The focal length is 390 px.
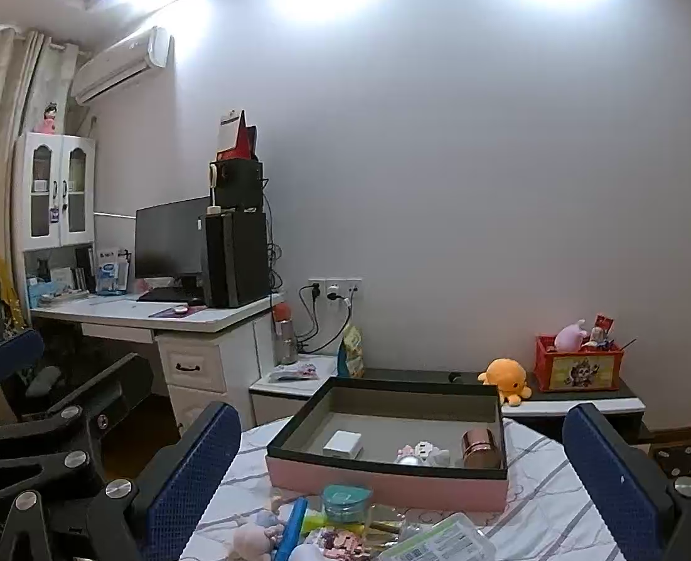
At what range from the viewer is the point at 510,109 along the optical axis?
4.455 ft

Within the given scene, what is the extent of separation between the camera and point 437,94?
56.71 inches

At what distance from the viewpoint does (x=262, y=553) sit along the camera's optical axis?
0.29m

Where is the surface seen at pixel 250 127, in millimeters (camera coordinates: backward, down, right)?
(-1547, -653, -421)

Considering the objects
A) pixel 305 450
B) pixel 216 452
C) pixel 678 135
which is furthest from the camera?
pixel 678 135

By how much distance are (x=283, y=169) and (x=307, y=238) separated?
13.27 inches

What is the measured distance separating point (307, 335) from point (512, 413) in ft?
3.10

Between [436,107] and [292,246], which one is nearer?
[436,107]

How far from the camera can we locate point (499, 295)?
1.47 m

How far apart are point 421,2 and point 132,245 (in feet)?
6.57

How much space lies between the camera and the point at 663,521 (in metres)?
0.04

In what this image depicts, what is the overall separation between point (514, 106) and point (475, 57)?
0.905ft

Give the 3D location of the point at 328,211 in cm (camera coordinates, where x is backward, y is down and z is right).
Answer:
(-164.2, -29.3, -7.5)

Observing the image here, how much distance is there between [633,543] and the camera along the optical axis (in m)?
0.05

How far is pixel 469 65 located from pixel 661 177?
0.95m

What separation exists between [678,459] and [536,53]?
1.90 meters

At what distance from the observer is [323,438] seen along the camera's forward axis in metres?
0.54

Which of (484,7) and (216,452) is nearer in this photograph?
(216,452)

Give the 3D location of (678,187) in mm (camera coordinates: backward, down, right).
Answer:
(-1156, -425, 1389)

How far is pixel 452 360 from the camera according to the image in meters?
1.56

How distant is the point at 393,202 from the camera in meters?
1.55

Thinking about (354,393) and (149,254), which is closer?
(354,393)

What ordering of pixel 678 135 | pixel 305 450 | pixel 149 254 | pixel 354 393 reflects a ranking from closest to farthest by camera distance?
pixel 305 450 < pixel 354 393 < pixel 678 135 < pixel 149 254
